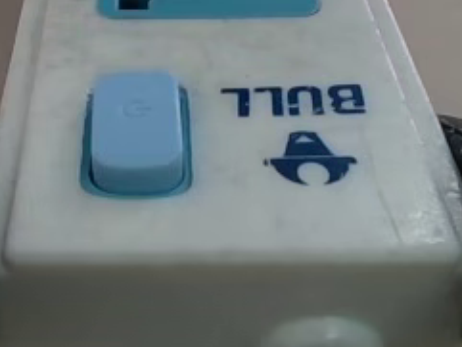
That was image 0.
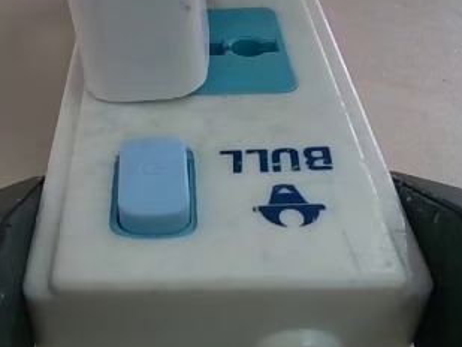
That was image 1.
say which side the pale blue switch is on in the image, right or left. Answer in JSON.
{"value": "left"}
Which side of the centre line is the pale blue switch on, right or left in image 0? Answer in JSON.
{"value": "left"}
